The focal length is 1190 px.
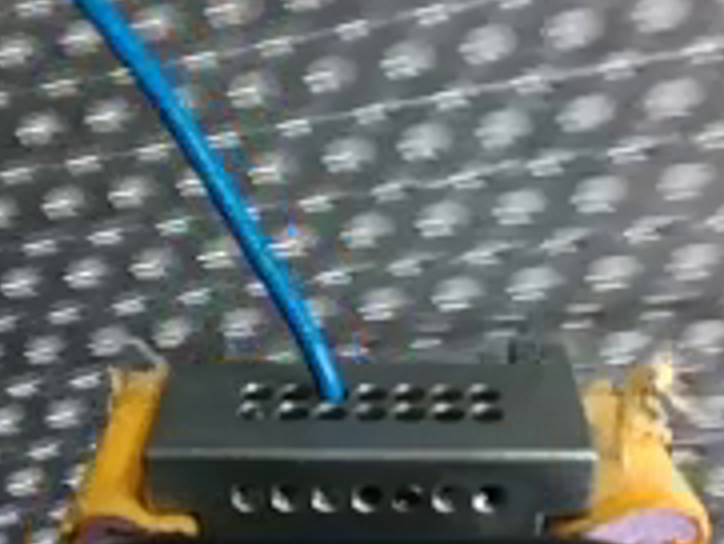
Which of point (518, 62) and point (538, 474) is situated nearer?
point (538, 474)

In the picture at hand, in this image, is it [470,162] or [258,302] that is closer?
[470,162]

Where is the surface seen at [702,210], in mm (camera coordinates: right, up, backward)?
(83, 15, -293)

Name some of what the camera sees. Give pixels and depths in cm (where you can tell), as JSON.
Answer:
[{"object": "grey connector", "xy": [362, 426], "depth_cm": 11.8}, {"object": "blue cable", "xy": [162, 102]}]

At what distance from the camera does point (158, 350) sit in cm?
33.4

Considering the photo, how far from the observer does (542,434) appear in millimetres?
115

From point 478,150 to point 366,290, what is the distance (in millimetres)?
48

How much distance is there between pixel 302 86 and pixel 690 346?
118mm

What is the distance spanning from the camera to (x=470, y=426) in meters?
0.117

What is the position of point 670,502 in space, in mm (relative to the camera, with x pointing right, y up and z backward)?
(31, -23, -117)

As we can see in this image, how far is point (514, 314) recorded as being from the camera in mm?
310

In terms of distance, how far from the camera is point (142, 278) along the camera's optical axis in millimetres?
327

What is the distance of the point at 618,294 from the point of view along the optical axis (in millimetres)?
303

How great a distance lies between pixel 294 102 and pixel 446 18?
44mm

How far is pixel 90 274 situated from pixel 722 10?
17.5 centimetres

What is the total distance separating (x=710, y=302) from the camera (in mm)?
298

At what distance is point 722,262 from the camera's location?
0.295m

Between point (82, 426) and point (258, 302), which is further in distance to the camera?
point (82, 426)
